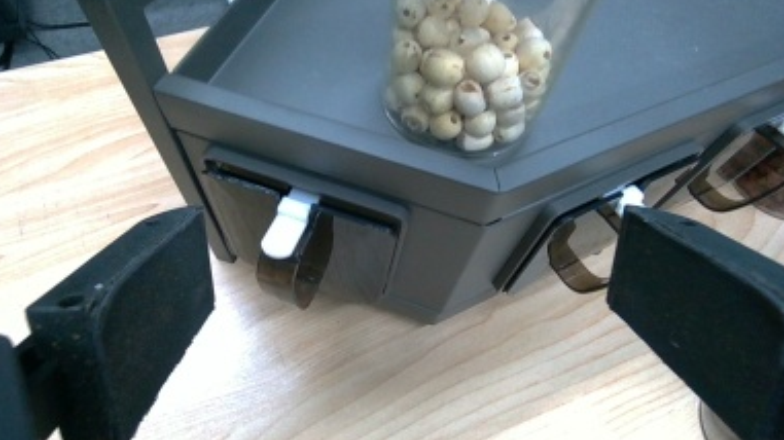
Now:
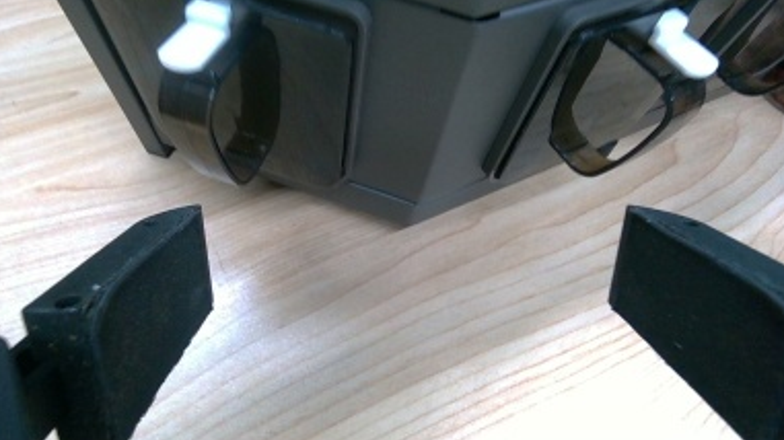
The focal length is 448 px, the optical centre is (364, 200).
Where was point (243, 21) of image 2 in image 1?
[318, 216]
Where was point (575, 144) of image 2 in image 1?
[568, 263]
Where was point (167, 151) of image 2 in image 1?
[233, 258]
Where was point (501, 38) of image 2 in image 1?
[501, 228]
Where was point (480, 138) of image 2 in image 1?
[489, 271]
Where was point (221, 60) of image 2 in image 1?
[304, 245]
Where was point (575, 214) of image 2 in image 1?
[572, 308]
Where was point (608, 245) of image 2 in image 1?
[601, 336]
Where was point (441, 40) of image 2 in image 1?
[459, 232]
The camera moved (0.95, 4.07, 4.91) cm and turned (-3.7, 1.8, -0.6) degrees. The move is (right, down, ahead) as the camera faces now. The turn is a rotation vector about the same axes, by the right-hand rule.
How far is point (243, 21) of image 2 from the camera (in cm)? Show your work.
Match in image 1: (318, 216)
Lens distortion: small
With the camera's turn undone = (318, 216) rotated by (3.7, -1.8, 0.6) degrees = (304, 187)
Parallax in y = 187 - 21 = 166 px
Pixels from centre = 187 - 200 = -13 px
Depth = (focal length * move down - pixels from centre * move ahead) / parallax = (448 * 4.07 - (-13) * 4.91) / 166 = (1823.36 - (-63.83)) / 166 = 1887.19 / 166 = 11.4 cm
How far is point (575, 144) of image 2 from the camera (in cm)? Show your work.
Match in image 1: (568, 263)
Lens distortion: small
With the camera's turn undone = (568, 263) rotated by (3.7, -1.8, 0.6) degrees = (549, 235)
Parallax in y = 235 - 144 = 91 px
Pixels from centre = 235 - 200 = 35 px
Depth = (focal length * move down - pixels from centre * move ahead) / parallax = (448 * 4.07 - 35 * 4.91) / 91 = (1823.36 - 171.85) / 91 = 1651.51 / 91 = 18.1 cm
